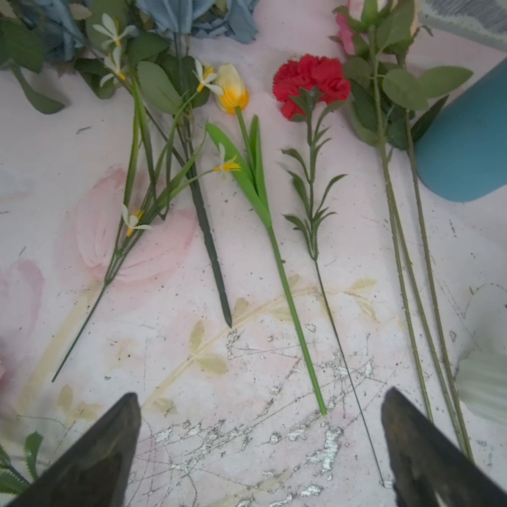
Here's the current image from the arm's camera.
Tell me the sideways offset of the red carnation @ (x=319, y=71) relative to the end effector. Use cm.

5.4 cm to the right

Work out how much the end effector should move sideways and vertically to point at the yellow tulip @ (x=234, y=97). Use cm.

2.6 cm to the left, 8.4 cm up

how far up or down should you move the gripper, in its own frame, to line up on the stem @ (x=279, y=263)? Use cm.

5.1 cm down

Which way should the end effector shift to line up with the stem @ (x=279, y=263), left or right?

Right

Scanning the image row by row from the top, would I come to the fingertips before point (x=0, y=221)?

No

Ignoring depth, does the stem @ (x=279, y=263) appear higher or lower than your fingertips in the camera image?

Higher

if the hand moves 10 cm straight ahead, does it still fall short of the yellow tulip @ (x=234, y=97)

Yes

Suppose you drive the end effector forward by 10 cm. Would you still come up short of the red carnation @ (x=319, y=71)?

Yes

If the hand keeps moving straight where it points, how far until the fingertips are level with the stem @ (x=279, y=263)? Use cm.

17.9 cm

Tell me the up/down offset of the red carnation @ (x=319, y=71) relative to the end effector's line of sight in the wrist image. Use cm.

10.5 cm up

